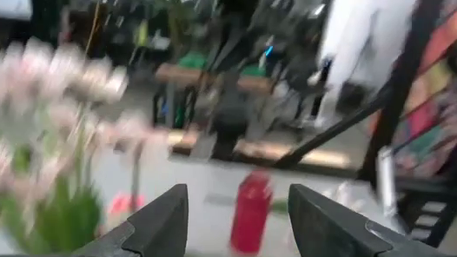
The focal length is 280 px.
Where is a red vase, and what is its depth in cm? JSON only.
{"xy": [255, 190], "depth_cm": 41.3}
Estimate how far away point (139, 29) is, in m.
4.228
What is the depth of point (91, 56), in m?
4.171
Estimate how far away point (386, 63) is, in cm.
355.6
